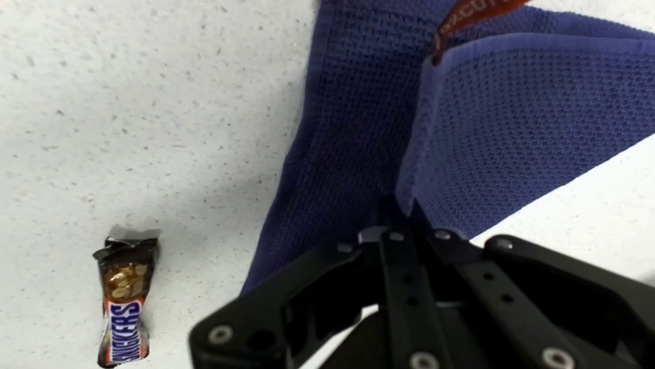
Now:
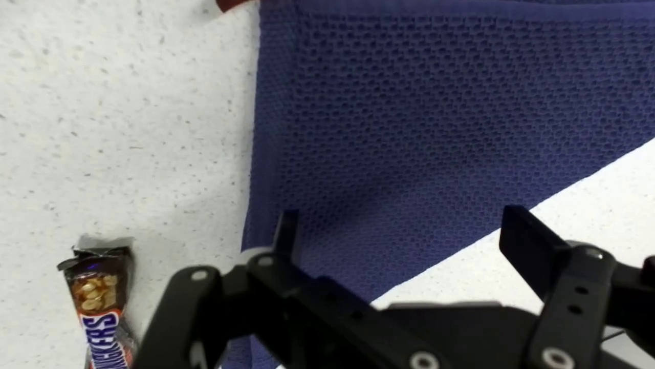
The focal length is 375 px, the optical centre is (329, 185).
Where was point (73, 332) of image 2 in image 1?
[86, 323]
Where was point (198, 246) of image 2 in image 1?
[219, 240]
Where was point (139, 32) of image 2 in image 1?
[200, 44]
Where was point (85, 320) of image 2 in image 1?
[112, 307]
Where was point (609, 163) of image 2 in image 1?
[582, 173]
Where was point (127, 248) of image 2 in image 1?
[155, 240]
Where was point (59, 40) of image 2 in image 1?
[127, 47]
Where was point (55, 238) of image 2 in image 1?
[87, 228]
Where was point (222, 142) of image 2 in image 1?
[257, 144]
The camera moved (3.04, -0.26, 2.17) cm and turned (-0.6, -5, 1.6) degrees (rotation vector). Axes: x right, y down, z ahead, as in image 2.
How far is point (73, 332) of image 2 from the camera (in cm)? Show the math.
Same point in image 1: (86, 323)
Lens distortion: small
Corrected for the turn = (86, 323) rotated by (0.6, 5, -1.6) degrees = (134, 318)
Shift in x = 134 - 73 = 61 px
Pixels from centre = 134 - 329 = -195 px
Depth = (focal length × move right - pixels from centre × move ahead) / shift = (375 × 3.04 - (-195) × 2.17) / 61 = (1140 - (-423.15)) / 61 = 1563.15 / 61 = 25.6 cm
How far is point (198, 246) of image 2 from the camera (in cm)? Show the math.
Same point in image 1: (219, 240)
Lens distortion: small
Corrected for the turn = (219, 240) rotated by (0.6, 5, -1.6) degrees = (255, 237)
Shift in x = 255 - 198 = 57 px
Pixels from centre = 255 - 329 = -74 px
Depth = (focal length × move right - pixels from centre × move ahead) / shift = (375 × 3.04 - (-74) × 2.17) / 57 = (1140 - (-160.58)) / 57 = 1300.58 / 57 = 22.8 cm
